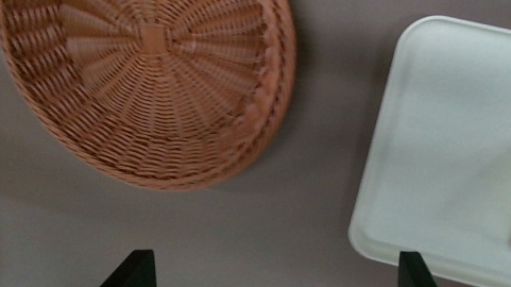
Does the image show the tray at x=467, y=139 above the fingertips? Yes
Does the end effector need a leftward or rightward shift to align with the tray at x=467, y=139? Right
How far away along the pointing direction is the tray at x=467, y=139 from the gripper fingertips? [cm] 23.5 cm
